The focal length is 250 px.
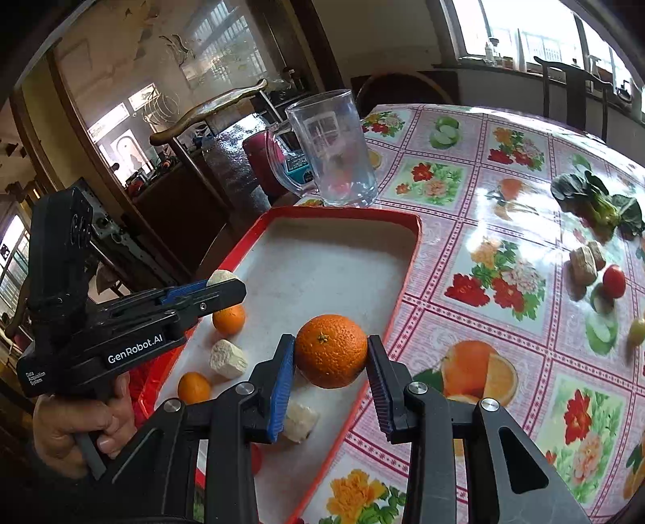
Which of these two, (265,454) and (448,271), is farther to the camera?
(448,271)

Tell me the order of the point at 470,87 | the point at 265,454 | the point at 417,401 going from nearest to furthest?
the point at 417,401
the point at 265,454
the point at 470,87

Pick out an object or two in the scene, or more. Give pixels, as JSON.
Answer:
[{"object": "red tomato", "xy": [613, 281]}, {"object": "green fruit", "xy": [636, 330]}]

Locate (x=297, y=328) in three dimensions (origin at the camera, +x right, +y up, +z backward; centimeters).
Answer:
(-2.9, -4.7, -22.4)

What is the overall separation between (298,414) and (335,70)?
1845 millimetres

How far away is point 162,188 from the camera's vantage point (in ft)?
2.81

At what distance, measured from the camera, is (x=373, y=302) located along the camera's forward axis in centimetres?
21.9

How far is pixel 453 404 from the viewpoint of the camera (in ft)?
0.23

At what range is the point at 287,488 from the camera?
0.430 ft

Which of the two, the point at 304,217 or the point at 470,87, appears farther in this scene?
the point at 470,87

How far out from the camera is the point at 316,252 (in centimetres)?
28.0

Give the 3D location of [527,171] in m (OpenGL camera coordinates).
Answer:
(0.283, 0.150, -0.245)

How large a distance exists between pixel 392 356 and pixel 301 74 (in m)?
1.64

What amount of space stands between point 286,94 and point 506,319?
1465 mm

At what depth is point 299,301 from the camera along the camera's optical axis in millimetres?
244

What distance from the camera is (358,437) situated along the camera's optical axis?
5.88 inches

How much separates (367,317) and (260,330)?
0.10m

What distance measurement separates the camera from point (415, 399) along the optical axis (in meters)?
0.07
